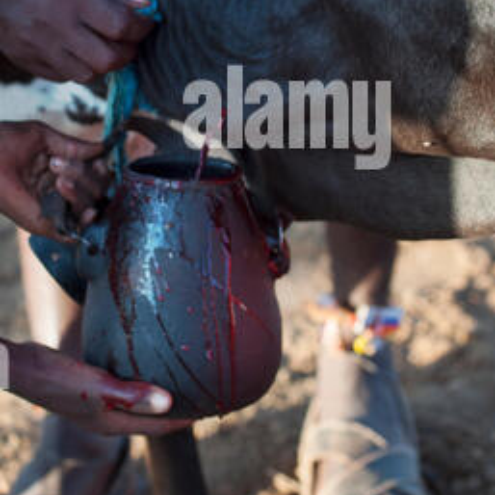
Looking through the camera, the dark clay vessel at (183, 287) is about 1.2 m away.
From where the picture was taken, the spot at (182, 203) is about 1.2 m away.
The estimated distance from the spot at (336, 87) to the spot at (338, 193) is 0.1 m.
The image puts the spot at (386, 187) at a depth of 1.3 m.
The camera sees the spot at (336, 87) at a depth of 1.2 m.
